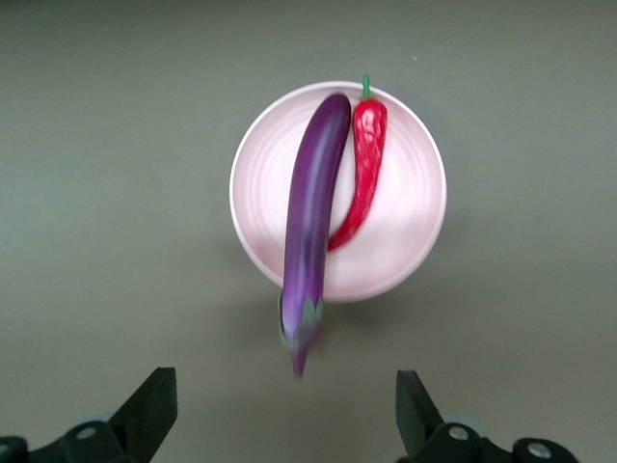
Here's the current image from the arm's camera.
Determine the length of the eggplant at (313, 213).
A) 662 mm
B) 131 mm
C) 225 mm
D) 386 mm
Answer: C
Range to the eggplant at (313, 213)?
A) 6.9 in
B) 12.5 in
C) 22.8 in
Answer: B
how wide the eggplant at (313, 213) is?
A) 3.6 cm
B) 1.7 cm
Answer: A
